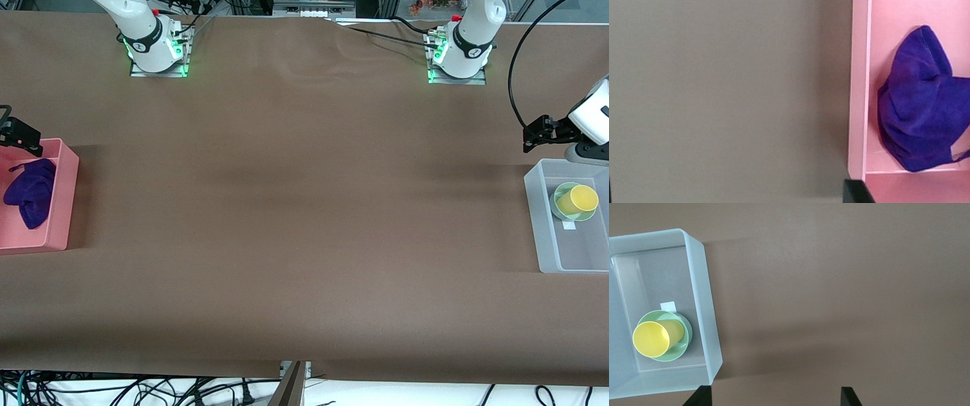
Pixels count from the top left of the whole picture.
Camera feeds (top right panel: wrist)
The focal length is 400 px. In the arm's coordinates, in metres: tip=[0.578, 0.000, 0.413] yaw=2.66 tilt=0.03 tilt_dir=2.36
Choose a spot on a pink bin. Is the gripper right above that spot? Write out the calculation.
Pink bin: pixel (859, 84)
Going straight down, the gripper lands at: (737, 49)
Gap right in the image ≈ 0.164 m
Gap up in the image ≈ -0.043 m
Image right, in the arm's axes = (cos(yaw), sin(yaw)) = (cos(2.66), sin(2.66)) = (-0.886, 0.463)
Image up, in the arm's axes = (-sin(yaw), cos(yaw)) = (-0.463, -0.886)
Move = gap right × image right + gap up × image up = 0.164 × (-0.886, 0.463) + (-0.043) × (-0.463, -0.886) = (-0.125, 0.114) m
New position = tip + move = (0.578, 0.000) + (-0.125, 0.114) = (0.453, 0.114) m
Length of the move = √((-0.125)² + 0.114²) = 0.169 m
Lined up (within 0.02 m)? 0.169 ≥ 0.02, so no
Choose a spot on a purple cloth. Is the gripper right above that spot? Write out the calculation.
Purple cloth: pixel (923, 105)
Going straight down, the gripper lands at: (737, 49)
Gap right in the image ≈ 0.256 m
Gap up in the image ≈ -0.075 m
Image right, in the arm's axes = (cos(yaw), sin(yaw)) = (cos(2.66), sin(2.66)) = (-0.886, 0.463)
Image up, in the arm's axes = (-sin(yaw), cos(yaw)) = (-0.463, -0.886)
Move = gap right × image right + gap up × image up = 0.256 × (-0.886, 0.463) + (-0.075) × (-0.463, -0.886) = (-0.192, 0.185) m
New position = tip + move = (0.578, 0.000) + (-0.192, 0.185) = (0.386, 0.185) m
Length of the move = √((-0.192)² + 0.185²) = 0.267 m
Lined up (within 0.02 m)? 0.267 ≥ 0.02, so no
